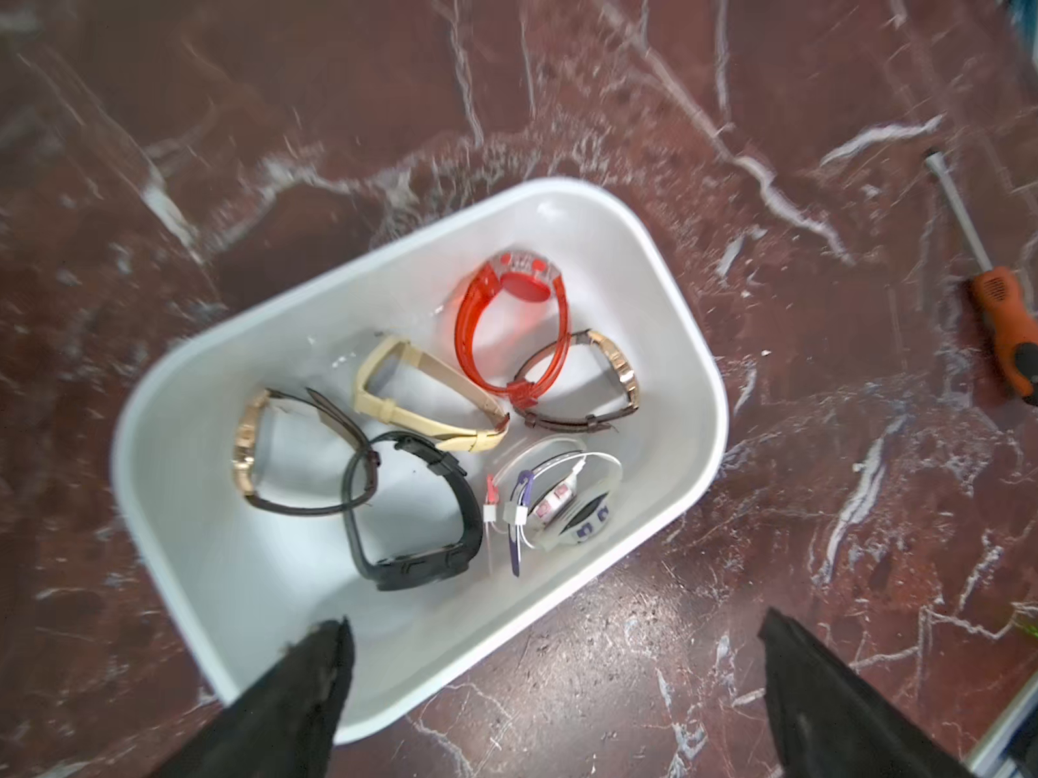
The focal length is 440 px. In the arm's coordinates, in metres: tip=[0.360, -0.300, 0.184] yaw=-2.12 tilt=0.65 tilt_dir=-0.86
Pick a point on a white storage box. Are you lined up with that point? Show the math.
White storage box: at (254, 574)
Going straight down, the gripper lands at: (495, 530)
Error right in the image ≈ -0.112 m
Error up in the image ≈ -0.015 m
Image right, in the arm's axes = (cos(yaw), sin(yaw)) = (cos(-2.12), sin(-2.12)) = (-0.522, -0.853)
Image up, in the arm's axes = (-sin(yaw), cos(yaw)) = (0.853, -0.522)
Move = error right × image right + error up × image up = -0.112 × (-0.522, -0.853) + (-0.015) × (0.853, -0.522) = (0.046, 0.103) m
Target = tip + move = (0.360, -0.300) + (0.046, 0.103) = (0.406, -0.197) m
Length of the move = √(0.046² + 0.103²) = 0.113 m
Lined up (within 0.02 m)? 0.113 ≥ 0.02, so no
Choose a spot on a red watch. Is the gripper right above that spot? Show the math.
Red watch: at (519, 272)
Going straight down, the gripper lands at: (495, 530)
Error right in the image ≈ 0.008 m
Error up in the image ≈ 0.127 m
Image right, in the arm's axes = (cos(yaw), sin(yaw)) = (cos(-2.12), sin(-2.12)) = (-0.522, -0.853)
Image up, in the arm's axes = (-sin(yaw), cos(yaw)) = (0.853, -0.522)
Move = error right × image right + error up × image up = 0.008 × (-0.522, -0.853) + 0.127 × (0.853, -0.522) = (0.104, -0.073) m
Target = tip + move = (0.360, -0.300) + (0.104, -0.073) = (0.464, -0.373) m
Length of the move = √(0.104² + (-0.073)²) = 0.127 m
Lined up (within 0.02 m)? 0.127 ≥ 0.02, so no
